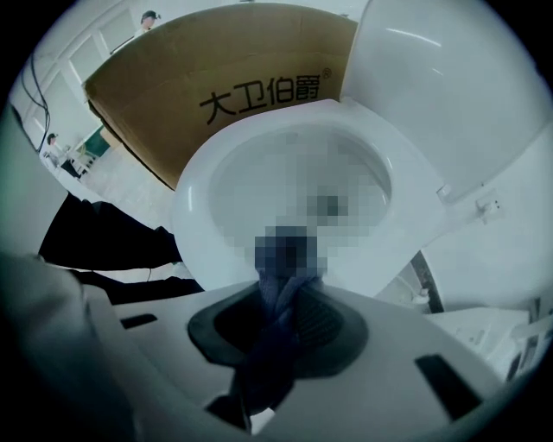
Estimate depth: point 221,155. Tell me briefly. Seen from the camera, point 221,155 lies at a depth of 8.6 in.
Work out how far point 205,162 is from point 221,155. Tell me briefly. The segment joining point 205,162 and point 221,155 has a length of 1.3 in.
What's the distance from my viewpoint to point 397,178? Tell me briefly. Point 397,178 appears at a camera distance of 7.9 in.
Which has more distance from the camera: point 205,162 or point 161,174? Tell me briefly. As for point 161,174 and point 205,162, the farther away is point 161,174.
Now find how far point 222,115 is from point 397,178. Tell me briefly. The estimated distance from point 222,115 to point 397,178 is 17.7 in.
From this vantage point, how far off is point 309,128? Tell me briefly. The z-distance from the camera to point 309,128 is 9.9 in.
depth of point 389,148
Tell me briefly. The estimated depth of point 389,148 from the camera is 8.0 in.
